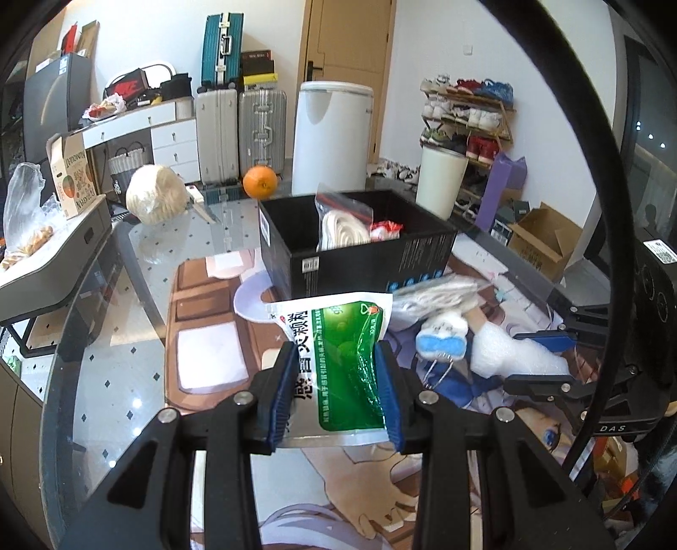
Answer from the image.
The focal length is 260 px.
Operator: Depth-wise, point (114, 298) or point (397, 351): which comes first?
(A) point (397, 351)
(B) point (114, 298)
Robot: A
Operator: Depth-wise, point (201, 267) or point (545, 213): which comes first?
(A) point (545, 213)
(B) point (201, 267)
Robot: B
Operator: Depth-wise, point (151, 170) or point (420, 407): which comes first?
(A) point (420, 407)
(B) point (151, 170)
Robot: A
